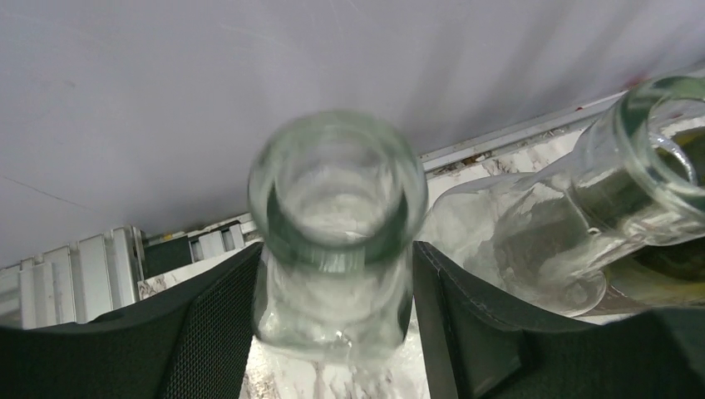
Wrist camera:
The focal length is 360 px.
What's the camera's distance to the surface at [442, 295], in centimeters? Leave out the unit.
9.8

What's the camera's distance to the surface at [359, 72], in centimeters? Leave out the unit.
23.4

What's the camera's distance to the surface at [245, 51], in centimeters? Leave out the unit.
18.9

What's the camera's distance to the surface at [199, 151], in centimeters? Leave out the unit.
25.2

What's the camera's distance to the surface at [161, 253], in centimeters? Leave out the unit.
33.4

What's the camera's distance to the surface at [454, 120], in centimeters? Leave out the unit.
34.0

